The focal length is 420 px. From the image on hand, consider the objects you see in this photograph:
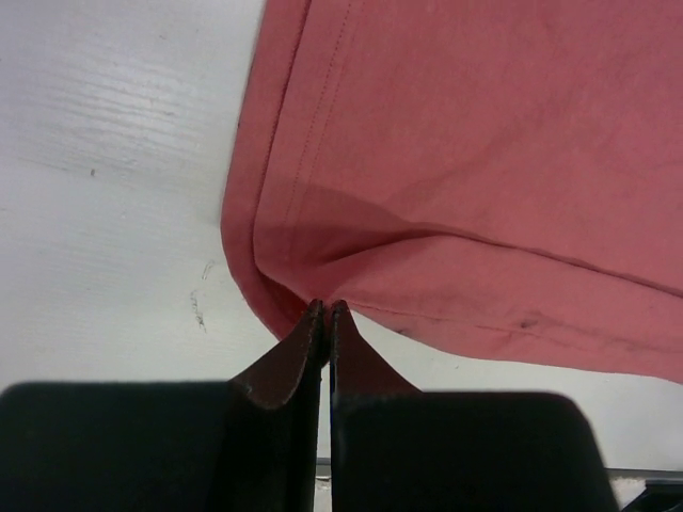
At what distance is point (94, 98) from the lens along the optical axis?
0.158 metres

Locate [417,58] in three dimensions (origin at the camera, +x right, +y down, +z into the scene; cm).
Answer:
(2.9, -8.4, 17.3)

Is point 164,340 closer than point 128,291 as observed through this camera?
No

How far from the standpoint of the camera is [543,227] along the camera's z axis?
23.1 cm

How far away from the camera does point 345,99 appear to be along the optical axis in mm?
176

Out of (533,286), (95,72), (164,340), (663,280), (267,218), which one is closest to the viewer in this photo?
(95,72)

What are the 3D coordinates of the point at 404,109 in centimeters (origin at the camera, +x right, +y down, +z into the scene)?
(2.5, -6.6, 18.2)

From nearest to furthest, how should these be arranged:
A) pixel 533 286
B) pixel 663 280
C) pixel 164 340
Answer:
pixel 164 340 → pixel 533 286 → pixel 663 280

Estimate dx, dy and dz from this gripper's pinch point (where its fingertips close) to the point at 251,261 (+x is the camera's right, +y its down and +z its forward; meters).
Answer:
(-0.039, -0.023, 0.053)

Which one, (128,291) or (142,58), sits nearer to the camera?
(142,58)

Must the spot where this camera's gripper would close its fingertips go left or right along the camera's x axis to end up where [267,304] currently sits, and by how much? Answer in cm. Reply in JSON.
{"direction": "left", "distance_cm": 3.4}

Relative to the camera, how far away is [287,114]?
0.571 feet

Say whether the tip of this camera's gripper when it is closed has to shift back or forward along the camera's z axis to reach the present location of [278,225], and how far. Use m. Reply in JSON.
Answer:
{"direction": "forward", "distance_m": 0.046}

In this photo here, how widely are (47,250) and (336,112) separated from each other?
144 millimetres

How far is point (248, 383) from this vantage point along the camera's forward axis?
0.259 feet

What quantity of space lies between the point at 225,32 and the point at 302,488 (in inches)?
6.12

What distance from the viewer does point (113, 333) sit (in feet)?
0.710

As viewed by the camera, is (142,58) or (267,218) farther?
(267,218)

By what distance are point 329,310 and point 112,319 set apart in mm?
136

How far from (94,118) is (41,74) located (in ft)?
0.069

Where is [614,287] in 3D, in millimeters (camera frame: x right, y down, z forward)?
(172, 18, 266)

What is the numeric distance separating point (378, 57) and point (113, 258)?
150 millimetres

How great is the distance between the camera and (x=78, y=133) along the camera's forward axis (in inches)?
6.44

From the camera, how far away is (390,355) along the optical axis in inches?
10.48

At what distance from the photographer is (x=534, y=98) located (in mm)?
192

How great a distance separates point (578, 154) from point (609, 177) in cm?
2.7

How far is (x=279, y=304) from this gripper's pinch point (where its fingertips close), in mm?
71
